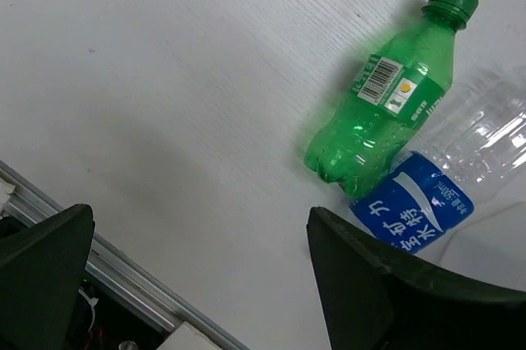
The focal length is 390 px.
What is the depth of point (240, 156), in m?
0.339
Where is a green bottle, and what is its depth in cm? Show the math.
Pixel: (404, 78)
Opposite edges: (366, 64), (432, 111)
Size in pixels = √((432 - 366)² + (111 - 64)²) = 81 px
True size ≈ 5.6 cm
Distance from the camera = focal length · true size / size in pixels = 390 · 5.6 / 81 = 27.0 cm
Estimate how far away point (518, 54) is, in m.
0.302
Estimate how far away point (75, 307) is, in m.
0.346
